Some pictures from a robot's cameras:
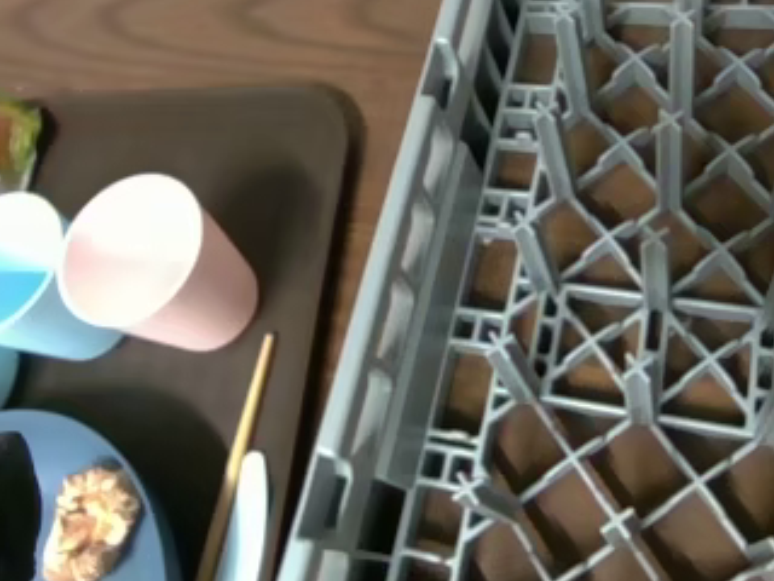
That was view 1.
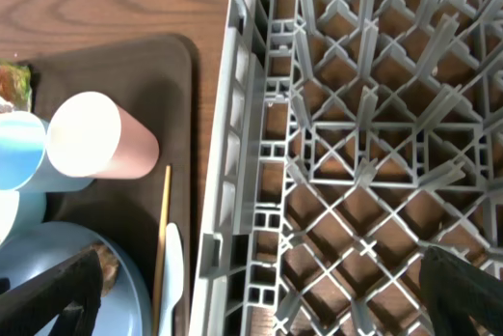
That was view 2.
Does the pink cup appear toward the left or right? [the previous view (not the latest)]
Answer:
left
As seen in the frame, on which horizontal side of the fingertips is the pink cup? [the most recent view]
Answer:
left
